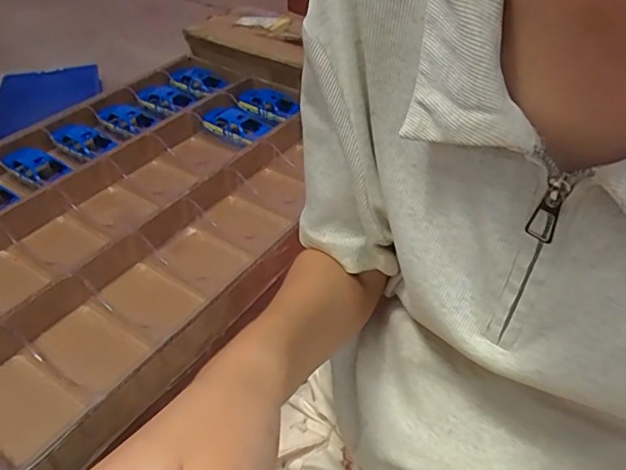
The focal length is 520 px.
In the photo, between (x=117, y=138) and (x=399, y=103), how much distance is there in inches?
26.16

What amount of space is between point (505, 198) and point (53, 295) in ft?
1.53

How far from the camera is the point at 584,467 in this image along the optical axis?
1.053 feet

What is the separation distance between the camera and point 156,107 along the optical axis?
0.90 meters

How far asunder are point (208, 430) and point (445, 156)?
181 mm

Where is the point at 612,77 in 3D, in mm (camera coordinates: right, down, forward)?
(120, -63, 206)

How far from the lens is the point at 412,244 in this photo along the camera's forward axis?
1.001 feet

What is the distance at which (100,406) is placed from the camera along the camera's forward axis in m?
0.44

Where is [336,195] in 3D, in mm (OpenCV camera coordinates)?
(16, -26, 346)

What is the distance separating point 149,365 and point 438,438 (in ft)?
0.86

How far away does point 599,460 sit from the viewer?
319 mm

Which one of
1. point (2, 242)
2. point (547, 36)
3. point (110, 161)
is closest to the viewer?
point (547, 36)

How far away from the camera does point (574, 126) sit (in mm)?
224

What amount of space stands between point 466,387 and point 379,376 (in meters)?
0.07

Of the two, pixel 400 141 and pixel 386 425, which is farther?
pixel 386 425

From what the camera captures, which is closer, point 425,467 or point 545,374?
point 545,374

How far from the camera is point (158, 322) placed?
55.4 centimetres

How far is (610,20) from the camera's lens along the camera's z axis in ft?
0.65

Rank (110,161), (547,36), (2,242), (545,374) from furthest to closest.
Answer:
1. (110,161)
2. (2,242)
3. (545,374)
4. (547,36)

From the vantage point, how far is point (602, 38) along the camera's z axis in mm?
203

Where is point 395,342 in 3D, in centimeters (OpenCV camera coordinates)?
(6.5, 8.5, 40.9)

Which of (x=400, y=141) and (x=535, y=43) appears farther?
(x=400, y=141)

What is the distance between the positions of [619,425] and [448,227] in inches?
6.75
